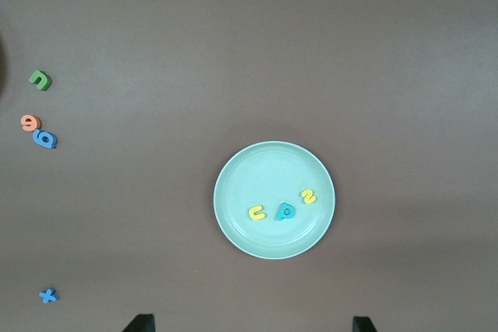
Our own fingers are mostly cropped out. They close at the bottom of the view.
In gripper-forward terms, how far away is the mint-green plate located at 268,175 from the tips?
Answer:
404mm.
